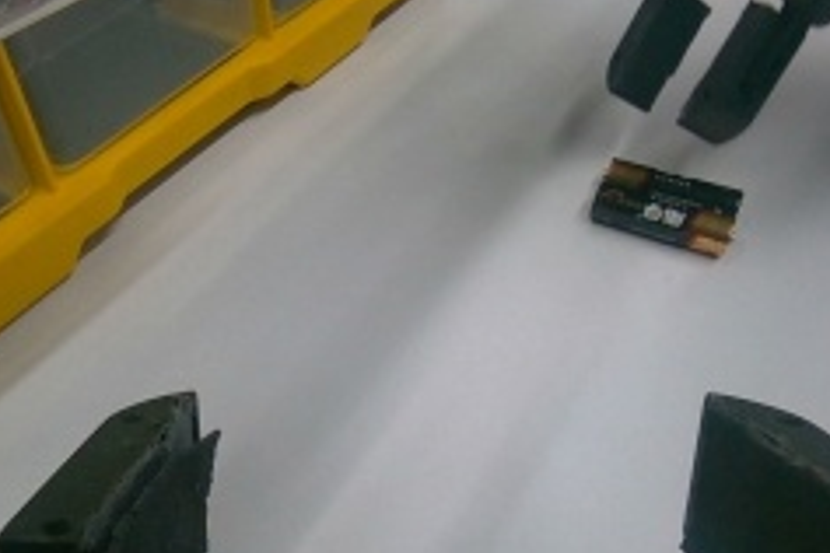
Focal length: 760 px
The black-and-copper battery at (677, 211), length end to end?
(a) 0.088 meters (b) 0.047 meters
b

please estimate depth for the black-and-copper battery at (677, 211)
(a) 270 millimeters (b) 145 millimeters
a

